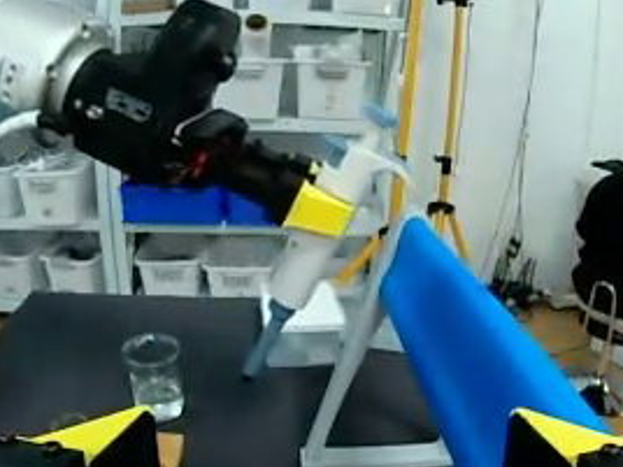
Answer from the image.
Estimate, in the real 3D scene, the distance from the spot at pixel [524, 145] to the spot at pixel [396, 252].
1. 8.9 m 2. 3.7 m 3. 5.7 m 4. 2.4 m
4
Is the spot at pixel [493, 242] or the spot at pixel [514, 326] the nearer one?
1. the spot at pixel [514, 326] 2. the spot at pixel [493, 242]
1
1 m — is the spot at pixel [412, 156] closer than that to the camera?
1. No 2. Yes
1
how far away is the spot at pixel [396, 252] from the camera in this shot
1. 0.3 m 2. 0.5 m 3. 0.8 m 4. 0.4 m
4
